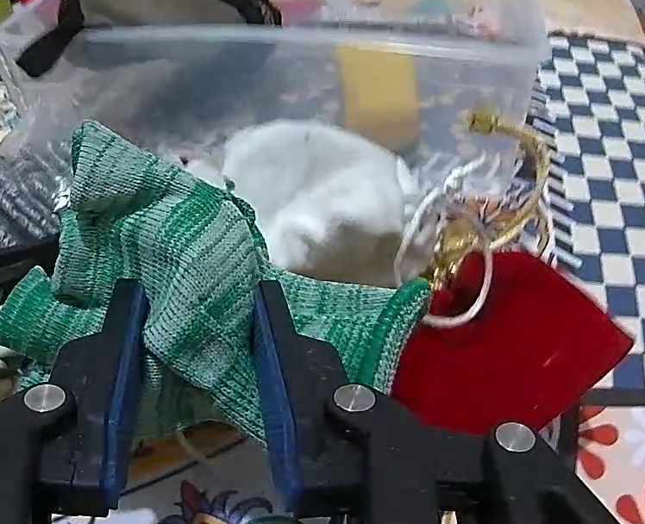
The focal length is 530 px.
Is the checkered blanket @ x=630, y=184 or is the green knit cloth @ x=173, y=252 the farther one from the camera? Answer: The checkered blanket.
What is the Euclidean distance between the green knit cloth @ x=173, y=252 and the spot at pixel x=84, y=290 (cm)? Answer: Around 3.1 centimetres.
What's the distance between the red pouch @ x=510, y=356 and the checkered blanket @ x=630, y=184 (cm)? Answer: Around 13.0 centimetres.
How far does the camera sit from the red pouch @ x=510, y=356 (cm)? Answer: Around 15.6 centimetres.
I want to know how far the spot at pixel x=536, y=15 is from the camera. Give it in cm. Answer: Around 18.1 centimetres.
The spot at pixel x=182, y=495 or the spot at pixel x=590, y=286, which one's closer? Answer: The spot at pixel x=182, y=495.
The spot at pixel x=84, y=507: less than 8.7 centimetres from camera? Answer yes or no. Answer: Yes.
